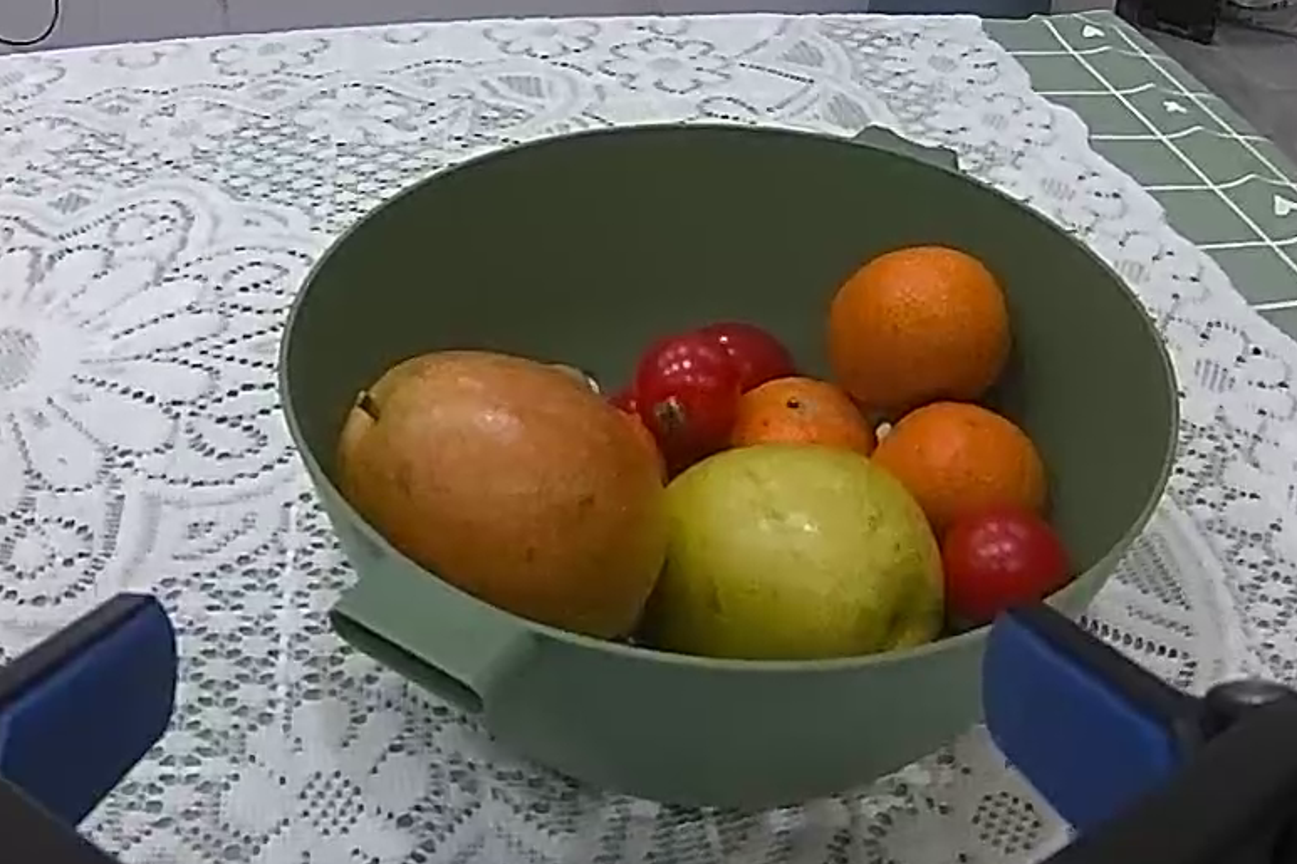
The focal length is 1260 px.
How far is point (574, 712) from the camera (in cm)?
20.9
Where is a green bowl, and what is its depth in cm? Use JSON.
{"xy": [579, 252], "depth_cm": 35.5}
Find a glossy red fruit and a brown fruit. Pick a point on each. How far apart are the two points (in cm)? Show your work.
Glossy red fruit: pixel (999, 556), depth: about 25.9 cm
Brown fruit: pixel (495, 472), depth: about 23.5 cm
Gap across the image: about 10.9 cm
Depth gap = 25.9 - 23.5 = 2.4 cm
Total distance = sqrt(gap across the image^2 + depth gap^2) = sqrt(10.9^2 + 2.4^2) = 11.2 cm
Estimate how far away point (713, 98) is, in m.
0.57
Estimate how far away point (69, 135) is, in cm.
54.3
